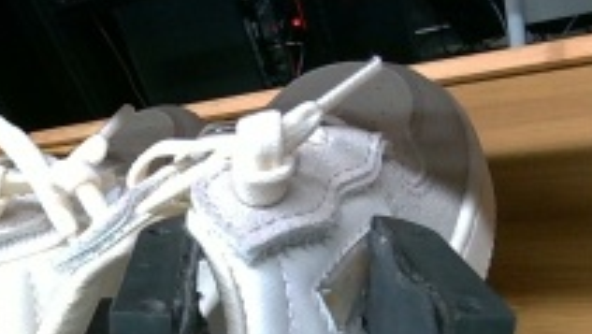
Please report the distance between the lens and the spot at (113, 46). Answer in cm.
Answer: 154 cm
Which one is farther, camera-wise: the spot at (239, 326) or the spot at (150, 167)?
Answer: the spot at (150, 167)
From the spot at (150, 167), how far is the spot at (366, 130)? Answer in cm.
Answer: 5 cm
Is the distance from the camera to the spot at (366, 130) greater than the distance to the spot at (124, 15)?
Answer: no
